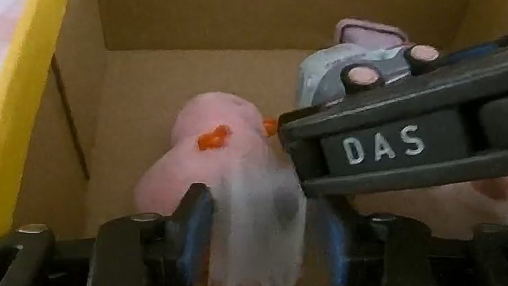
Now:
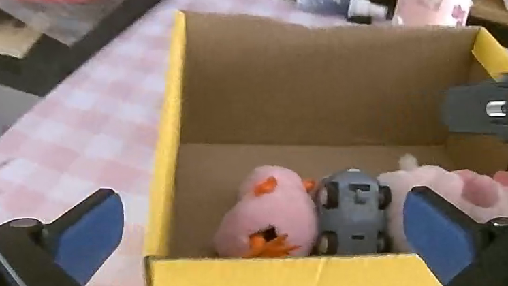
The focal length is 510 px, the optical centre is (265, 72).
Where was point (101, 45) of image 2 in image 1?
out of view
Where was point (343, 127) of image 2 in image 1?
[317, 27]
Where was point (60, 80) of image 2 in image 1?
out of view
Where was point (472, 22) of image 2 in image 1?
out of view
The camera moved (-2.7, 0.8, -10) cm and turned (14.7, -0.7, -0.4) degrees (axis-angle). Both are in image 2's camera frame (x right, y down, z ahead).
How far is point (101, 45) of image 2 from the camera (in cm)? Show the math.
Same point in image 1: out of view, so can't triangulate
Estimated depth ≈ 52.8 cm
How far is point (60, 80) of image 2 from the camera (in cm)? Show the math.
Same point in image 1: out of view, so can't triangulate
Estimated depth ≈ 48.7 cm
